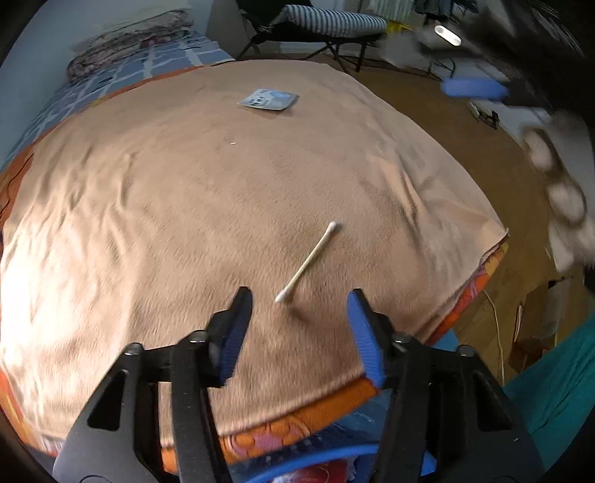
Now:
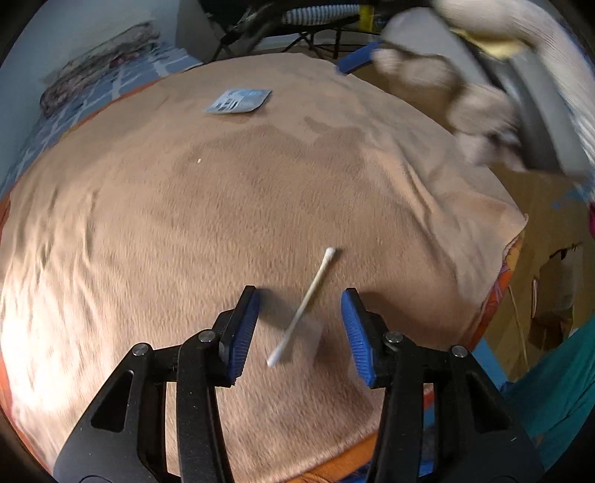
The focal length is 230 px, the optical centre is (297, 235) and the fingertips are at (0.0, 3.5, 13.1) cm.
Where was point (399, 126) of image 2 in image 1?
[402, 140]
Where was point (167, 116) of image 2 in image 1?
[204, 101]
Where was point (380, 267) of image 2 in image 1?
[370, 244]
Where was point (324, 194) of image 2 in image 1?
[333, 183]
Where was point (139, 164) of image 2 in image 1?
[178, 137]
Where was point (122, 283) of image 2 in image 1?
[155, 228]
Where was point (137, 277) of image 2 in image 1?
[170, 225]
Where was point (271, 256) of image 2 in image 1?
[287, 220]
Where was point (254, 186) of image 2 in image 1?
[278, 169]
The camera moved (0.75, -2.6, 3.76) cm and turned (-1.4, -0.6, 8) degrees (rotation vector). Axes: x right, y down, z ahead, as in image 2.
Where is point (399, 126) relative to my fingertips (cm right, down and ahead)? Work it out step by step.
In image 1: (402, 140)
Lens distortion: too large to triangulate
Depth ≈ 23.3 cm
Right of the camera ≈ 12.1 cm
Down from the camera ≈ -13.0 cm
Offset = (right, down, depth) - fingertips = (12.1, -13.0, 23.3) - (0.0, 3.5, 13.1) = (12.1, -16.5, 10.2) cm
Between the fingers? no
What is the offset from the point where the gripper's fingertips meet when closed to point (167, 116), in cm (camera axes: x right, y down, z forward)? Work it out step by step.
In image 1: (204, 101)
Lens distortion: too large to triangulate
Depth ≈ 21.8 cm
Right of the camera ≈ -15.8 cm
Down from the camera ≈ -14.5 cm
Offset = (right, down, depth) - fingertips = (-15.8, -14.5, 21.8) - (0.0, 3.5, 13.1) = (-15.8, -18.0, 8.7) cm
Between the fingers? no
